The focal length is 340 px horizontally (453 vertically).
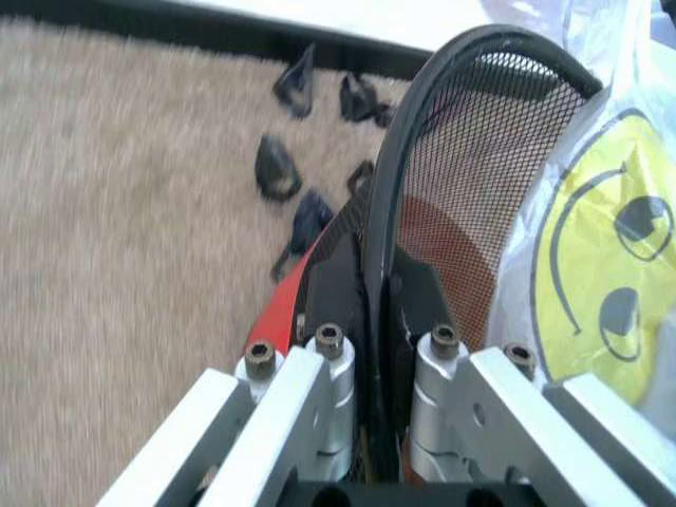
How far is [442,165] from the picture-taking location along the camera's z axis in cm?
20.7
